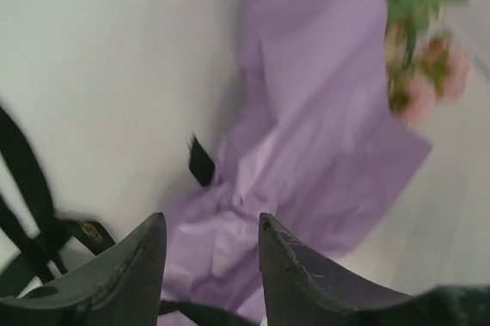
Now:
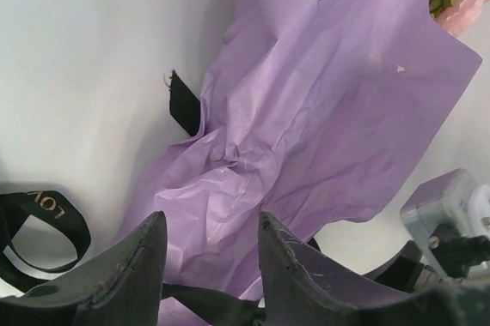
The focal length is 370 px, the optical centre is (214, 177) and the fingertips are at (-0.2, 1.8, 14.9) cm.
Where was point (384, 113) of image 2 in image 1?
[355, 181]
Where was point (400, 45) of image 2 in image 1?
[368, 133]
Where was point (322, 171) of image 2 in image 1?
[306, 221]
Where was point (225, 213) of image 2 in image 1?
[228, 249]
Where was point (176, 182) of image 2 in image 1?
[192, 220]
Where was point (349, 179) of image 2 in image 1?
[327, 227]
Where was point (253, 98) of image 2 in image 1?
[257, 162]
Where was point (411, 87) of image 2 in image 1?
[376, 163]
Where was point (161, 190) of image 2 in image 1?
[179, 225]
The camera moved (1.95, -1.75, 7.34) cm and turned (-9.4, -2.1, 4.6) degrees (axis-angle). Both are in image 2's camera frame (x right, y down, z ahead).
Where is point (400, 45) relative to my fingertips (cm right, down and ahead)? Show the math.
Match in image 1: (368, 133)
Lens distortion: small
Without the rotation = (368, 133) rotated by (9.4, 2.1, -4.6) degrees = (383, 55)
Shift in x = 383 - 400 = -17 px
Pixels from centre = 383 - 214 = 169 px
Depth = (focal length * move right - pixels from centre * move ahead) / shift = (370 * 1.95 - 169 * 7.34) / (-17) = (721.5 - 1240.46) / (-17) = -518.96 / (-17) = 30.5 cm
Right of the camera = (x - centre x) * depth / focal length = (400 - 214) * 30.5 / 370 = 15.3 cm
Down from the camera = (y - centre y) * depth / focal length = (45 - 177) * 30.5 / 370 = -10.9 cm
From the fingertips = (right, down, depth) - fingertips = (15.3, -10.9, 30.5) - (-0.2, 1.8, 14.9) = (15.5, -12.7, 15.6) cm
Between the fingers? no
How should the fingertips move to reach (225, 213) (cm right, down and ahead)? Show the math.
Match in image 1: (228, 249)
Lens distortion: small
Without the rotation = (228, 249) rotated by (9.4, 2.1, -4.6) degrees = (244, 186)
Shift in y = 186 - 213 = -27 px
Pixels from centre = 186 - 177 = 9 px
Depth = (focal length * move down - pixels from centre * move ahead) / shift = (370 * (-1.75) - 9 * 7.34) / (-27) = (-647.5 - 66.06) / (-27) = -713.56 / (-27) = 26.4 cm
Right of the camera = (x - centre x) * depth / focal length = (225 - 214) * 26.4 / 370 = 0.8 cm
Down from the camera = (y - centre y) * depth / focal length = (213 - 177) * 26.4 / 370 = 2.6 cm
From the fingertips = (right, down, depth) - fingertips = (0.8, 2.6, 26.4) - (-0.2, 1.8, 14.9) = (1.0, 0.8, 11.5) cm
Between the fingers? no
